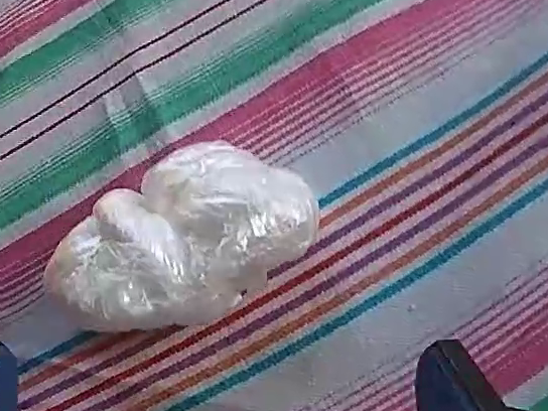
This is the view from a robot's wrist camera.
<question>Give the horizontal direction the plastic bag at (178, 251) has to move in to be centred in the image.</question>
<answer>right</answer>
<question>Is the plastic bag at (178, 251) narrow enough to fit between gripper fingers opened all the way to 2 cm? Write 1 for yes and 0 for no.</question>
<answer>0</answer>
